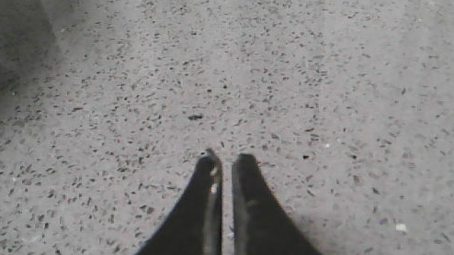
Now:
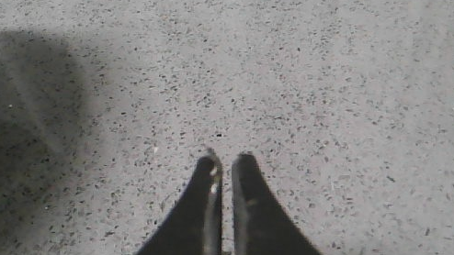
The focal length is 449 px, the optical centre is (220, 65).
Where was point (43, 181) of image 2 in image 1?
[12, 74]
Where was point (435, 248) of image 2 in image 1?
[412, 102]
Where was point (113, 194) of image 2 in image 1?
[83, 80]
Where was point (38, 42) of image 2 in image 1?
out of view
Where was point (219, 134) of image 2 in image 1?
[194, 33]
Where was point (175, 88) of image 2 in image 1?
[151, 3]
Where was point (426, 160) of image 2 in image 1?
[403, 40]
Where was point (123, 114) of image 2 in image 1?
[98, 23]
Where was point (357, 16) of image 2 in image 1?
out of view
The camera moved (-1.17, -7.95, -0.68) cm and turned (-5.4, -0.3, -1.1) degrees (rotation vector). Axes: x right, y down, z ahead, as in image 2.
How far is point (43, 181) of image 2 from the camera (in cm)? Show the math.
Match in image 1: (12, 74)
Lens distortion: small
Corrected for the turn = (12, 74) rotated by (5.4, 0.3, 1.1) degrees = (15, 28)
Disparity in y = 28 - 181 = -153 px
Pixels from centre = 28 - 65 = -37 px
Depth = (focal length × move down - pixels from centre × move ahead) / disparity = (449 × (-7.95) - (-37) × (-0.68)) / (-153) = (-3569.55 - 25.16) / (-153) = -3594.71 / (-153) = 23.5 cm
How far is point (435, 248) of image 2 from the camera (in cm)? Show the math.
Match in image 1: (412, 102)
Lens distortion: small
Corrected for the turn = (412, 102) rotated by (5.4, 0.3, 1.1) degrees = (414, 63)
Disparity in y = 63 - 248 = -185 px
Pixels from centre = 63 - 65 = -2 px
Depth = (focal length × move down - pixels from centre × move ahead) / disparity = (449 × (-7.95) - (-2) × (-0.68)) / (-185) = (-3569.55 - 1.36) / (-185) = -3570.91 / (-185) = 19.3 cm
